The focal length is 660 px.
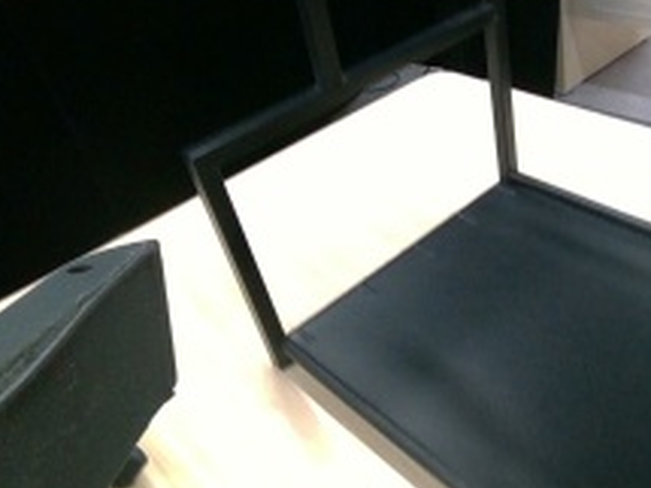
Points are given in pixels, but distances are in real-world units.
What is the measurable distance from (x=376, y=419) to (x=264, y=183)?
0.264 metres

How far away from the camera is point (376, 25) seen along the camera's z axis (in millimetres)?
1685

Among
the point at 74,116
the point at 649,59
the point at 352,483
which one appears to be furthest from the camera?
the point at 649,59

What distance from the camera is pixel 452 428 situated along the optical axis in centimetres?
28.0

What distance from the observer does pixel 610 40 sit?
1.754 meters

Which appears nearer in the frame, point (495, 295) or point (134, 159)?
point (495, 295)

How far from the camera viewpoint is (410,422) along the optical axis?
288 millimetres

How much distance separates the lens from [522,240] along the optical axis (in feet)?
1.229

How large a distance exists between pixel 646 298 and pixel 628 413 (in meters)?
0.075

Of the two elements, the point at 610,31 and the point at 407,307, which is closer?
the point at 407,307

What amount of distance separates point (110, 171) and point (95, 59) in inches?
8.35

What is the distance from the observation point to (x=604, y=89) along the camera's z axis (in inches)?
70.15

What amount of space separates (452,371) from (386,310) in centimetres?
5.7

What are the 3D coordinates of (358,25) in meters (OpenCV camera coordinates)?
(0.088, -0.556, 1.666)

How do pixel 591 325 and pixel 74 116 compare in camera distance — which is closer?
pixel 591 325

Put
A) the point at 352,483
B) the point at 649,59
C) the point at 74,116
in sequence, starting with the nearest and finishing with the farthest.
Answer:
the point at 352,483, the point at 74,116, the point at 649,59

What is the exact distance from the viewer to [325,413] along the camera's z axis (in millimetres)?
319

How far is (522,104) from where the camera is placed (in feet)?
1.768

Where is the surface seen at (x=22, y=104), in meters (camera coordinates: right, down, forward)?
(-0.497, -0.234, 1.173)

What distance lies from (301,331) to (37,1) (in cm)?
100.3

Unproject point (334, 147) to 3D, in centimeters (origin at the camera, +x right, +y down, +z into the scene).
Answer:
(0.9, -8.0, 54.4)

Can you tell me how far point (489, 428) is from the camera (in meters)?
0.276

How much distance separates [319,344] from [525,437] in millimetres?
116
